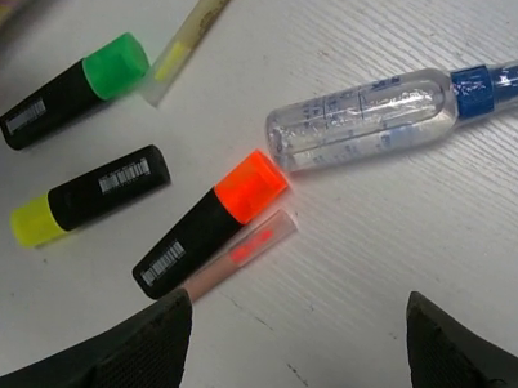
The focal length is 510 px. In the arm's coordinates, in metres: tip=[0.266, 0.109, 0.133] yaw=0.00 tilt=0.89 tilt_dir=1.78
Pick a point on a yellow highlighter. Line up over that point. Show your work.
Yellow highlighter: at (202, 22)
Going straight down, the gripper lands at: (365, 273)
Offset right in the image ≈ -0.090 m
Offset up in the image ≈ 0.137 m
Image right, in the arm's axes = (cos(yaw), sin(yaw)) = (cos(0.00), sin(0.00)) = (1.000, 0.000)
Image up, in the arm's axes = (-sin(yaw), cos(yaw)) = (0.000, 1.000)
Move = offset right × image right + offset up × image up = -0.090 × (1.000, 0.000) + 0.137 × (0.000, 1.000) = (-0.090, 0.137) m
Target = tip + move = (0.266, 0.109) + (-0.090, 0.137) = (0.176, 0.246) m
Distance to move = √((-0.090)² + 0.137²) = 0.164 m
Lined up to begin with (within 0.02 m)? 0.164 ≥ 0.02, so no
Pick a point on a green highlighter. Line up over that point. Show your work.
Green highlighter: at (107, 74)
Going straight down, the gripper lands at: (365, 273)
Offset right in the image ≈ -0.146 m
Offset up in the image ≈ 0.110 m
Image right, in the arm's axes = (cos(yaw), sin(yaw)) = (cos(0.00), sin(0.00)) = (1.000, 0.000)
Image up, in the arm's axes = (-sin(yaw), cos(yaw)) = (0.000, 1.000)
Move = offset right × image right + offset up × image up = -0.146 × (1.000, 0.000) + 0.110 × (0.000, 1.000) = (-0.146, 0.110) m
Target = tip + move = (0.266, 0.109) + (-0.146, 0.110) = (0.120, 0.219) m
Distance to move = √((-0.146)² + 0.110²) = 0.183 m
Lined up to begin with (within 0.02 m)? 0.183 ≥ 0.02, so no
